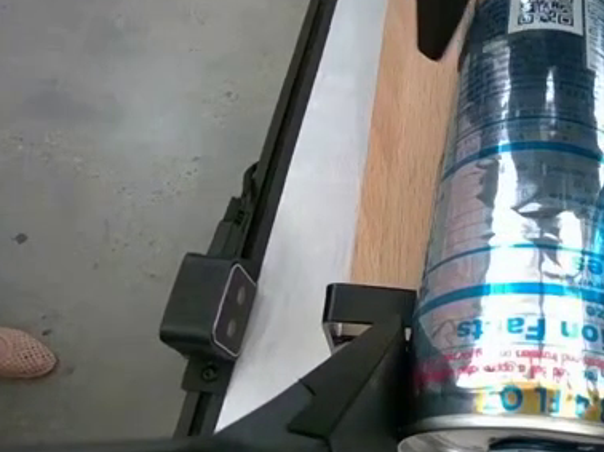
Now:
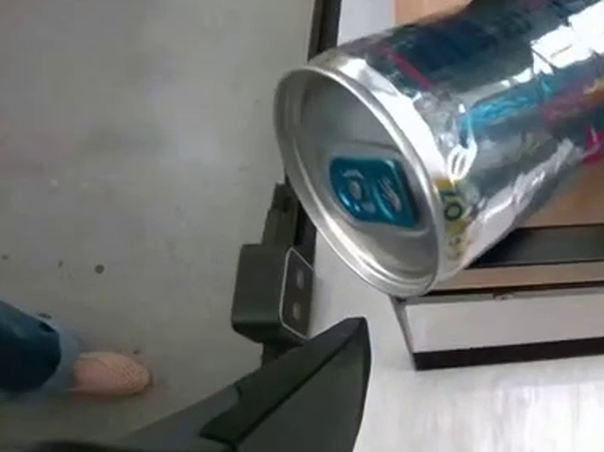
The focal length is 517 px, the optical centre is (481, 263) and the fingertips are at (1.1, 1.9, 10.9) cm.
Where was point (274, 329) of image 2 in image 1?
[204, 344]
